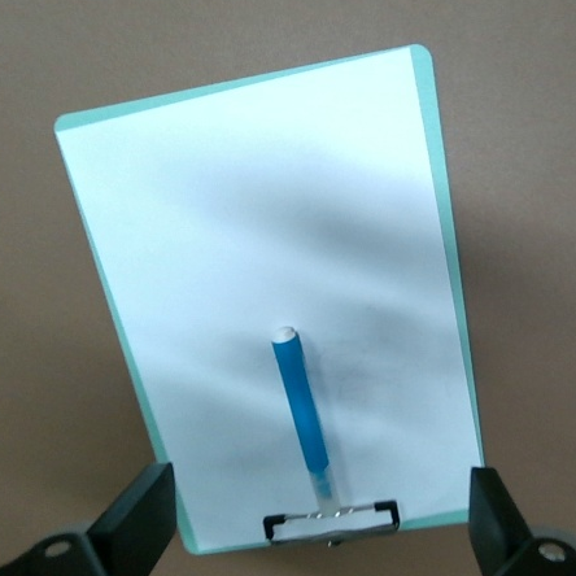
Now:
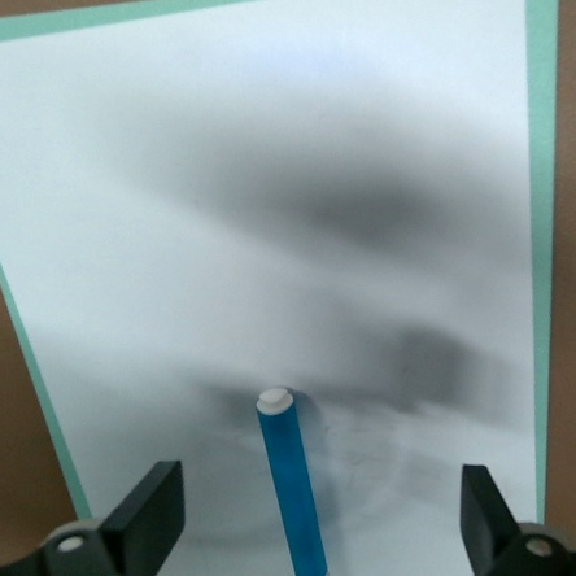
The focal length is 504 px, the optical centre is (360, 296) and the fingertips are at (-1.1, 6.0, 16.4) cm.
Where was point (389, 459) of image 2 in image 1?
[364, 375]
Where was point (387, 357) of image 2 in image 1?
[356, 307]
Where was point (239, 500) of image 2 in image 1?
[264, 417]
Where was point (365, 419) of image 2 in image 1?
[345, 346]
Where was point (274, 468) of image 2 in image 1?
[286, 385]
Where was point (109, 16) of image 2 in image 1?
[168, 100]
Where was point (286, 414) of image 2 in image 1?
[291, 342]
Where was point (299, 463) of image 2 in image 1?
[302, 379]
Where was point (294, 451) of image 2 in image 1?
[298, 369]
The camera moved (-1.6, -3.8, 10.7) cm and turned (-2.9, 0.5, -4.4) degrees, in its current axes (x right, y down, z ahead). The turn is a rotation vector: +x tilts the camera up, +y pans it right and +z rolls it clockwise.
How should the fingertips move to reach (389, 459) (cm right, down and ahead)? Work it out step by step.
Match in image 1: (364, 375)
Lens distortion: small
Without the rotation = (364, 375) rotated by (2.9, -0.5, 4.4) degrees = (355, 349)
Disparity in y = 349 − 459 = -110 px
Pixels from centre = 349 − 296 = 53 px
Depth = (focal length × move down − pixels from centre × move ahead) / disparity = (504 × (-3.8) − 53 × 10.7) / (-110) = (-1915.2 − 567.1) / (-110) = -2482.3 / (-110) = 22.6 cm
Right of the camera = (x − centre x) × depth / focal length = (389 − 360) × 22.6 / 504 = 1.3 cm
Down from the camera = (y − centre y) × depth / focal length = (459 − 296) × 22.6 / 504 = 7.3 cm
From the fingertips = (right, down, depth) − fingertips = (1.3, 7.3, 22.6) − (-1.1, 6.0, 16.4) = (2.4, 1.3, 6.2) cm
Between the fingers? no
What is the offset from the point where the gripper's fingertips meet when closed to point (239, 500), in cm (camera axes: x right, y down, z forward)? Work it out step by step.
Match in image 1: (264, 417)
Lens distortion: small
Without the rotation = (264, 417) rotated by (2.9, -0.5, 4.4) degrees = (253, 383)
Disparity in y = 383 − 500 = -117 px
Pixels from centre = 383 − 296 = 87 px
Depth = (focal length × move down − pixels from centre × move ahead) / disparity = (504 × (-3.8) − 87 × 10.7) / (-117) = (-1915.2 − 930.9) / (-117) = -2846.1 / (-117) = 24.3 cm
Right of the camera = (x − centre x) × depth / focal length = (239 − 360) × 24.3 / 504 = -5.8 cm
Down from the camera = (y − centre y) × depth / focal length = (500 − 296) × 24.3 / 504 = 9.8 cm
From the fingertips = (right, down, depth) − fingertips = (-5.8, 9.8, 24.3) − (-1.1, 6.0, 16.4) = (-4.7, 3.8, 7.9) cm
Between the fingers? no
